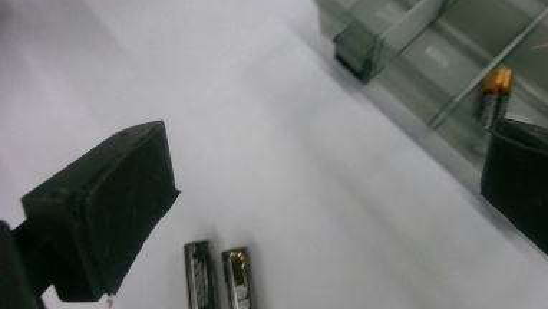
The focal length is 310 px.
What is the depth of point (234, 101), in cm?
19.9
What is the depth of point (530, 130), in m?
0.075
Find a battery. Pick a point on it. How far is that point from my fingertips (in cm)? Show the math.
Where the fingertips would meet: pixel (328, 154), depth ≈ 11.2 cm
Battery: pixel (235, 256), depth ≈ 15.9 cm
Ahead = object depth − fingertip depth = 15.9 − 11.2 = 4.7 cm
Right of the fingertips ≈ -4.3 cm
Down from the fingertips ≈ 5.5 cm
Straight-line distance = √(ahead² + right² + down²) = √(4.7² + (-4.3)² + 5.5²) = 8.4 cm
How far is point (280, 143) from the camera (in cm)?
18.9
